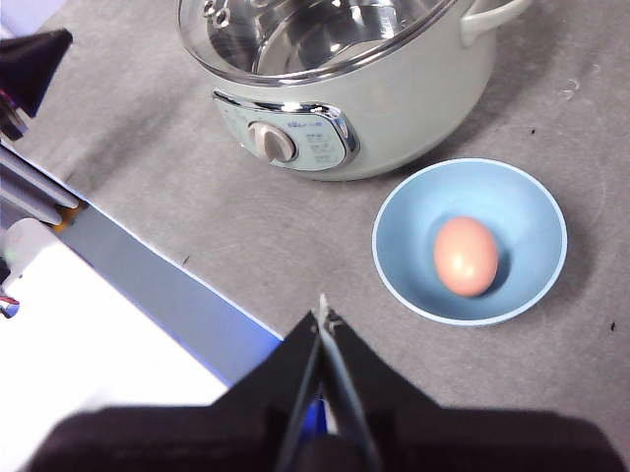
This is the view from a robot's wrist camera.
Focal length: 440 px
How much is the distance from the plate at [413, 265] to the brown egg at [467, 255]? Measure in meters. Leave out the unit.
0.044
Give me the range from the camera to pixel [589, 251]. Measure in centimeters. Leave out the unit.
31.7
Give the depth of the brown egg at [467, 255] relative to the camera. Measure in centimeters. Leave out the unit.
30.3
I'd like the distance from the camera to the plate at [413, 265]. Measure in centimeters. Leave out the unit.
33.4
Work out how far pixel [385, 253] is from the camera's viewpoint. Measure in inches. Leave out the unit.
12.4
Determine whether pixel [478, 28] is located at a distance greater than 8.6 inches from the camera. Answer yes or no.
Yes.
